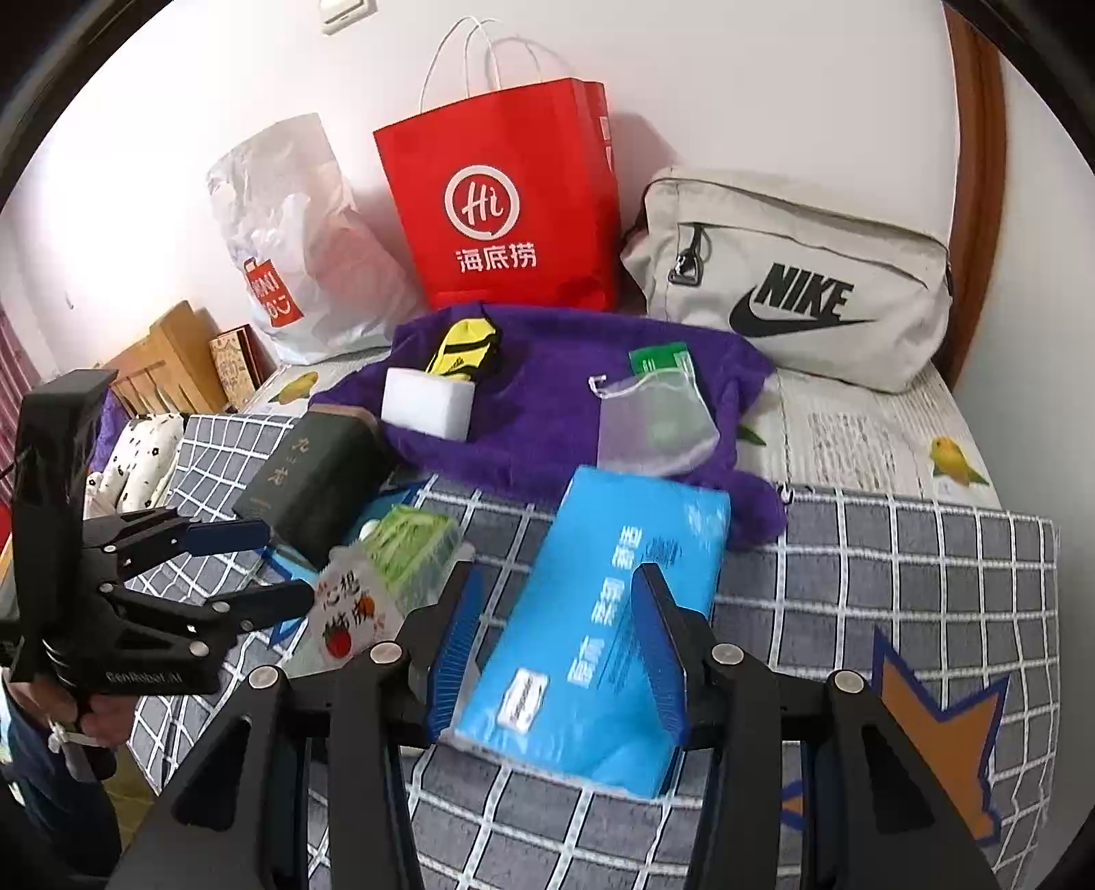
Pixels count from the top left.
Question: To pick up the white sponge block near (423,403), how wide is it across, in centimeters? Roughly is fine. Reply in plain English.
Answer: The white sponge block near (423,403) has a width of 5 cm.

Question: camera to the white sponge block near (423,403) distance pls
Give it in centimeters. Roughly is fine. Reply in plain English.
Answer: The distance between the lens and the white sponge block near (423,403) is 32 cm.

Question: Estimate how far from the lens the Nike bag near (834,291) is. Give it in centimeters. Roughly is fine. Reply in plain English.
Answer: Along the camera's viewing axis, the Nike bag near (834,291) is 29 cm out.

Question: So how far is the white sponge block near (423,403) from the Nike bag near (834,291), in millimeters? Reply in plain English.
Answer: The segment joining the white sponge block near (423,403) and the Nike bag near (834,291) has a length of 369 mm.

